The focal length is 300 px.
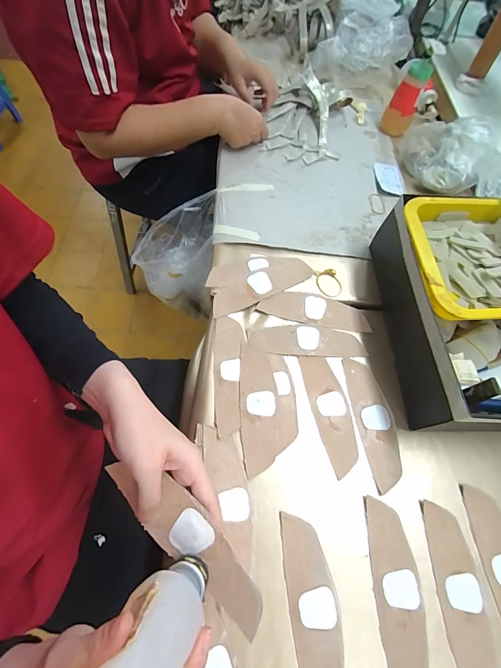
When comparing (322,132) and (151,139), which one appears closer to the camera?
(151,139)

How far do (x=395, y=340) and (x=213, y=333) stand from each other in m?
0.281

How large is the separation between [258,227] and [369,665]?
1.920ft

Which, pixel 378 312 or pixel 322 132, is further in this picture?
pixel 322 132

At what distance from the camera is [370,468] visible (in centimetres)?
38.9

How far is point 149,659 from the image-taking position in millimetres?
159

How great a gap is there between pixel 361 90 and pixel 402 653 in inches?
40.21

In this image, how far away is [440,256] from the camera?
0.441 metres

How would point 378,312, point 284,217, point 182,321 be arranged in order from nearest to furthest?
point 378,312 < point 284,217 < point 182,321

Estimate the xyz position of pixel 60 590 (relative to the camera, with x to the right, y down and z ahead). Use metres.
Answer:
(-0.226, 0.304, 0.361)

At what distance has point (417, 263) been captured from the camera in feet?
1.347

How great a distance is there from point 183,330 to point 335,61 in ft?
3.004

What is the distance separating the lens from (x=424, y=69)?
1.900 feet

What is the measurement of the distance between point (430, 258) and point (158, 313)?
3.348 ft

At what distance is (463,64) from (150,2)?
0.896m

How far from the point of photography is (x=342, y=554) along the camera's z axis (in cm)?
34.7

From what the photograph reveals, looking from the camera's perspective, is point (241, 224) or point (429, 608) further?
point (241, 224)

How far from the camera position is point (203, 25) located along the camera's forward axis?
2.138 feet

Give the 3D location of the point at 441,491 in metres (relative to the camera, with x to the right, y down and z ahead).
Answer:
(0.240, 0.198, 0.381)

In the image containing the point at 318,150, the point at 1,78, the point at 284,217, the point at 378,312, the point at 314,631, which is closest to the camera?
the point at 314,631

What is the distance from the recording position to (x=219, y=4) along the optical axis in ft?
2.658

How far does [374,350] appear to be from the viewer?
0.467m

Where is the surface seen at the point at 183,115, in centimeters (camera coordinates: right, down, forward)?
(-12.3, -40.3, 56.0)
